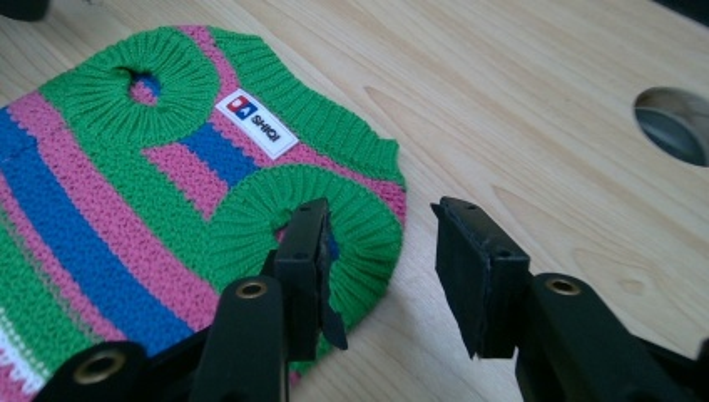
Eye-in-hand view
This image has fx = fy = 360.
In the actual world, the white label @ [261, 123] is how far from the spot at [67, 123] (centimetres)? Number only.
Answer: 7.9
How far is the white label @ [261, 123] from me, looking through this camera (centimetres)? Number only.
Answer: 15.4
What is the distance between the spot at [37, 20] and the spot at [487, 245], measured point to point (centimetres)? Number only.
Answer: 24.4
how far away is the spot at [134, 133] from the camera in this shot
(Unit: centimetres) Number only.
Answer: 15.0
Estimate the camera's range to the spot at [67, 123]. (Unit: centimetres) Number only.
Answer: 14.9
